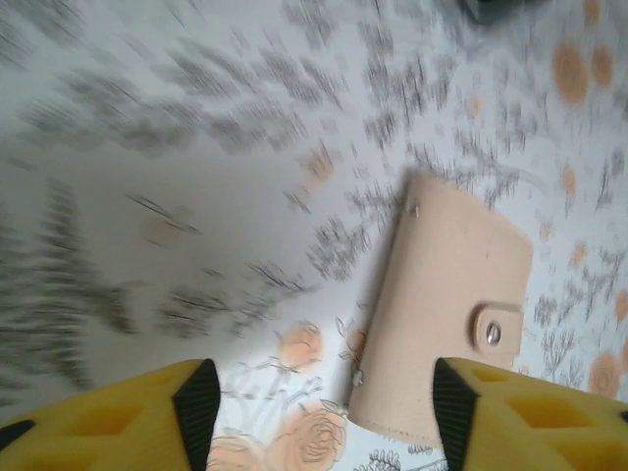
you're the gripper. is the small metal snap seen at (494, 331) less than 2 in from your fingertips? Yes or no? No
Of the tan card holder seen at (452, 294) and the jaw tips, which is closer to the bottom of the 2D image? The jaw tips
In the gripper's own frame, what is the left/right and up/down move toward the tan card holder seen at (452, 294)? Right: 55 mm and down: 21 mm
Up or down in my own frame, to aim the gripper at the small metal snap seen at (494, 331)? Down
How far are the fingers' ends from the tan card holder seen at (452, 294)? 89 mm
